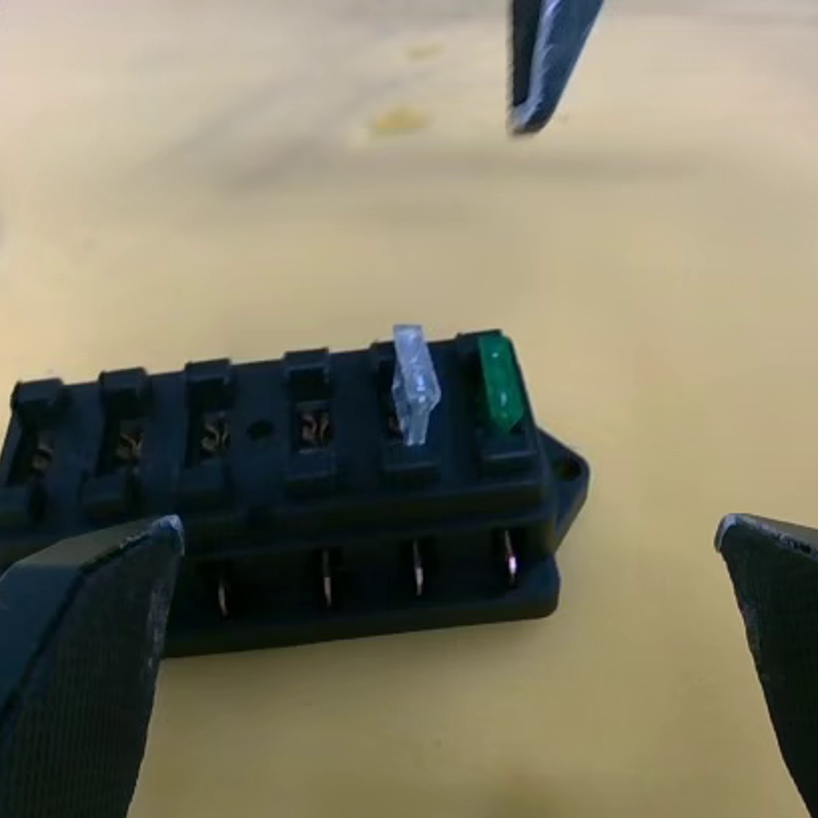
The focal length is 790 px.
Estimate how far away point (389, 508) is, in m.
0.122
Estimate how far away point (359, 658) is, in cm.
13.4
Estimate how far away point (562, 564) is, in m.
0.143
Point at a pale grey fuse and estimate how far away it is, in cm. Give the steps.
Position in the image: (410, 379)
Edges: (403, 326), (426, 442)
Apparent span = sqrt((426 - 403)^2 + (442 - 326)^2) = 118 px
Physical span ≈ 2.0 cm
Depth = focal length * physical span / apparent span = 790 * 2.0 / 118 = 13.4 cm
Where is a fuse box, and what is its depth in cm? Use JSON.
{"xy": [279, 490], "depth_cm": 12.3}
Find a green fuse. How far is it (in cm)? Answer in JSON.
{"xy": [498, 379], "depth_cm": 12.7}
